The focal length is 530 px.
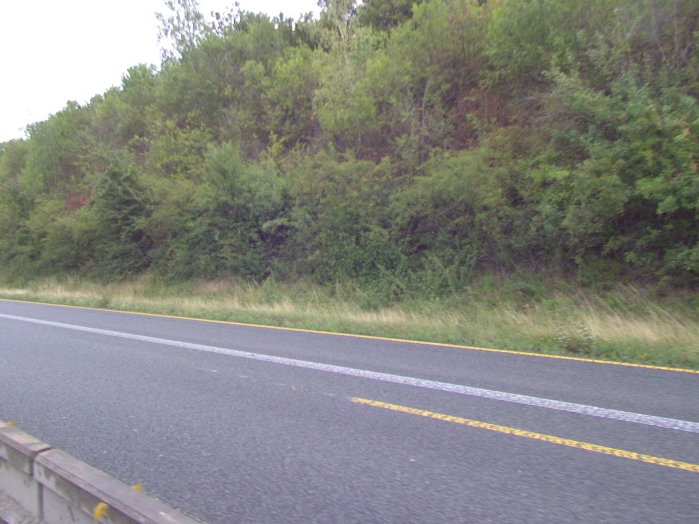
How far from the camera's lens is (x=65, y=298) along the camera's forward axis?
20.0 metres

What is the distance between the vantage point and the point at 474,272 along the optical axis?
42.6 ft

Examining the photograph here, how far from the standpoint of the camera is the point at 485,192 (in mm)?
12896

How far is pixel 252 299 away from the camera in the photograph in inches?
604

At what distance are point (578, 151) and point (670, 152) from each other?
9.20 ft

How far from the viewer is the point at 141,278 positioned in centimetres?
2238

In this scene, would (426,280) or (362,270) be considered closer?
(426,280)

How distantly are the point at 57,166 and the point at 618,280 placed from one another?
3892 centimetres

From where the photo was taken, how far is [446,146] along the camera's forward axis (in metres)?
17.5

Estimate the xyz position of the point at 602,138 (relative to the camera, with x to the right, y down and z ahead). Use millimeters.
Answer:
(5560, -2668, 12156)

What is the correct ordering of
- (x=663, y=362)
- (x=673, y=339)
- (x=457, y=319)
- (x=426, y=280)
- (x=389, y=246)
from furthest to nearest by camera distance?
(x=389, y=246), (x=426, y=280), (x=457, y=319), (x=673, y=339), (x=663, y=362)

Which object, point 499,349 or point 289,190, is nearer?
point 499,349

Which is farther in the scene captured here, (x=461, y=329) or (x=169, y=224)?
(x=169, y=224)

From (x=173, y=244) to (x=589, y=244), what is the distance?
15105mm

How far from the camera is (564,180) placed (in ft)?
40.3

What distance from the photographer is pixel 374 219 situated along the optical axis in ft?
47.7

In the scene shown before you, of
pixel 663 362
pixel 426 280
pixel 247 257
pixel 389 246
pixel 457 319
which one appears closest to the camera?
pixel 663 362

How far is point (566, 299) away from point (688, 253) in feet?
7.59

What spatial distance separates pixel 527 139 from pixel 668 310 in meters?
5.23

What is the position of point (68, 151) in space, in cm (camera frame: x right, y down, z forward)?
(-2081, -797, 3739)

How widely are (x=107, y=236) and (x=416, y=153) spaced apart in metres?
15.1

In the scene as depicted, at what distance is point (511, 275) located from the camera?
12836mm

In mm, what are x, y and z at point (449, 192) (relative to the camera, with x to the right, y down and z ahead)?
(2385, -1646, 12947)
